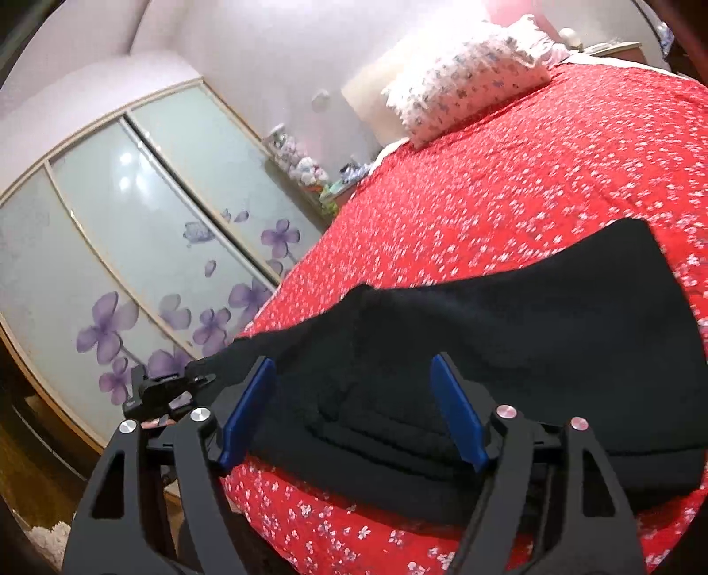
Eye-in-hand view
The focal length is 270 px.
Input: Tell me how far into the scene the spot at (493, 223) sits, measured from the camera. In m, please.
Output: I'd say 0.340 m.
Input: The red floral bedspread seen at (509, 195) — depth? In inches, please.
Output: Looks like 14.1 in.
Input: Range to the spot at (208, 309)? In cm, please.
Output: About 166.9 cm from the camera.
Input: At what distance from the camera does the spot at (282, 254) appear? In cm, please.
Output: It's roughly 215.8 cm from the lens.
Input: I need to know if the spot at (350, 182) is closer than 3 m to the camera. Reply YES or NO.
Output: YES.
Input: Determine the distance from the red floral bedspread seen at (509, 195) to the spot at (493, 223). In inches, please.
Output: Roughly 2.9 in.
